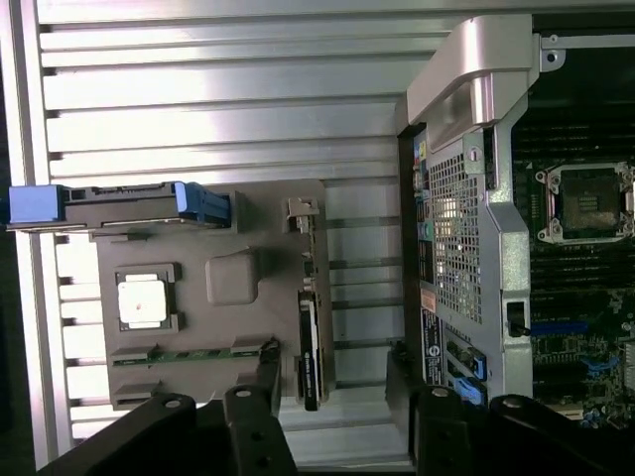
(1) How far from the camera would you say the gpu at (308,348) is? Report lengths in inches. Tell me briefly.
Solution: Approximately 12 in.
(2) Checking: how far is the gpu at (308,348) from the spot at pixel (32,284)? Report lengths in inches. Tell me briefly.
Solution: Around 11 in, point to point.
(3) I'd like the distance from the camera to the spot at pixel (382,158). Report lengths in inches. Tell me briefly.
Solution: Somewhere near 15 in.
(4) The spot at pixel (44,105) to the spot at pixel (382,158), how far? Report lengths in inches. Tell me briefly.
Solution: Estimated: 13 in.
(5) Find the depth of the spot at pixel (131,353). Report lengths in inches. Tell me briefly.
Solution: Around 14 in.
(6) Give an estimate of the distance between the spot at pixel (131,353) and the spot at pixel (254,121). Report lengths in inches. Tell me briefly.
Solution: Roughly 10 in in a straight line.
